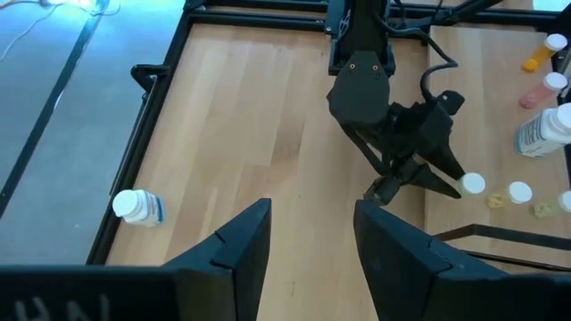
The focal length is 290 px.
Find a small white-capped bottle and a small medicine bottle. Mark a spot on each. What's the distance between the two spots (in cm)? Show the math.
Small white-capped bottle: pixel (137, 205), depth ≈ 42.6 cm
Small medicine bottle: pixel (516, 194), depth ≈ 36.0 cm
Difference across the image ≈ 51.1 cm
Depth difference = 42.6 - 36.0 = 6.6 cm
Distance = √(difference across the image² + depth difference²) = √(51.1² + 6.6²) = 51.5 cm
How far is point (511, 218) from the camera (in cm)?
40.7
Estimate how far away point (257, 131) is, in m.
0.537
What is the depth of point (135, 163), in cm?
52.4
